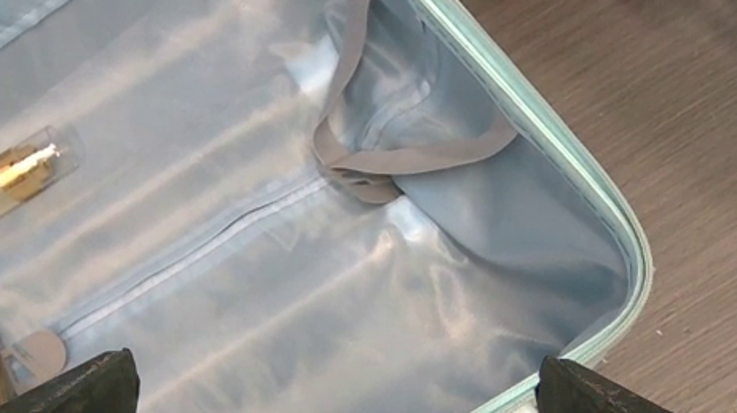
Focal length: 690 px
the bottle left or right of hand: Left
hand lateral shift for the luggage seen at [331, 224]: 7 mm left
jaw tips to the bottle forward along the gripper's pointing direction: 305 mm
